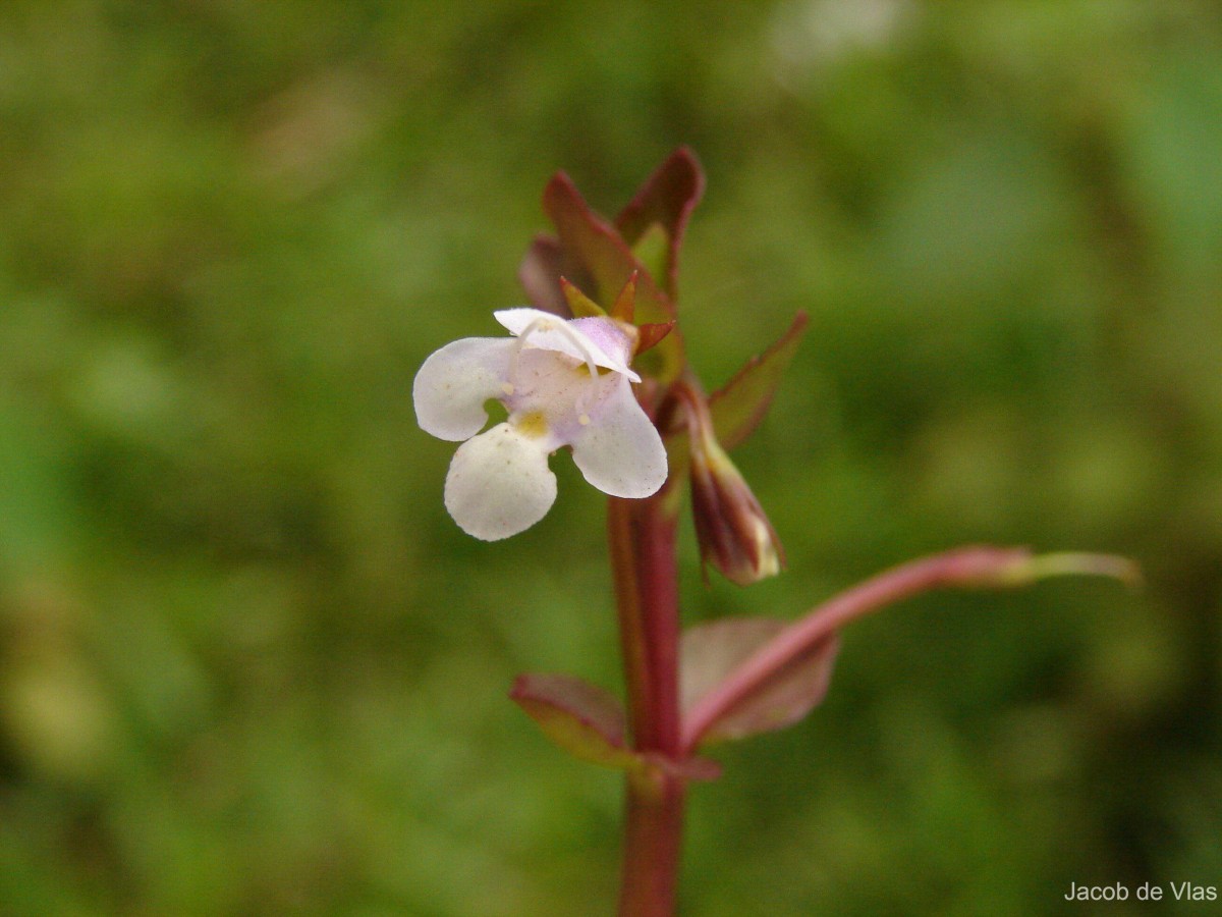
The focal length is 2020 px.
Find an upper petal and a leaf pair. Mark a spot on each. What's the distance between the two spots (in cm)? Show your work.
Upper petal: at (580, 330), depth ≈ 8.1 cm
Leaf pair: at (701, 677), depth ≈ 10.4 cm
Difference in the image plane ≈ 1.7 cm
Depth difference = 10.4 - 8.1 = 2.3 cm
Straight-line distance = sqrt(difference in the image plane^2 + depth difference^2) = sqrt(1.7^2 + 2.3^2) = 2.9 cm
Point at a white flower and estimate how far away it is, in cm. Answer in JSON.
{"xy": [539, 418], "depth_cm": 8.2}
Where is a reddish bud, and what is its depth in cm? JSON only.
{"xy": [727, 505], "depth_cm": 8.6}
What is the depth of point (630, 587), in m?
0.090
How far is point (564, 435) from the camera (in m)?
0.081
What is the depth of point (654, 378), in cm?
8.8
